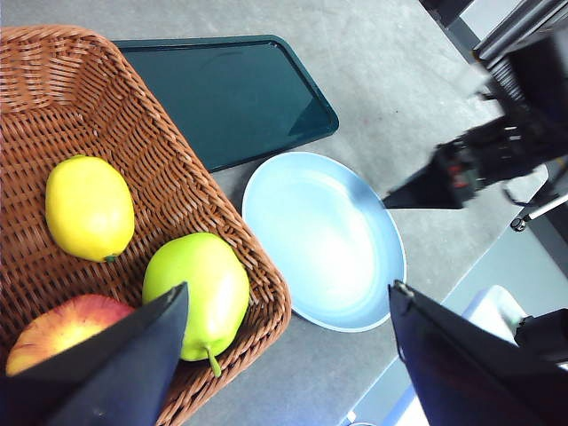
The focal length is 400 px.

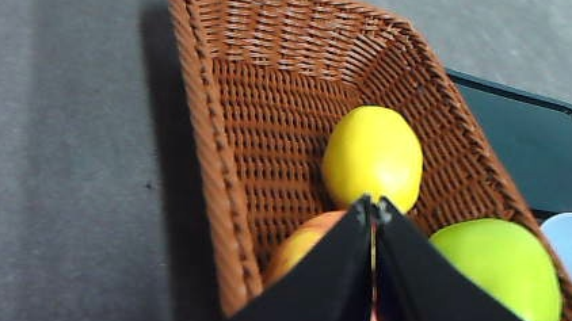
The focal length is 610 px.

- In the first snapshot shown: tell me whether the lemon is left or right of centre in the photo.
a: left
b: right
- a
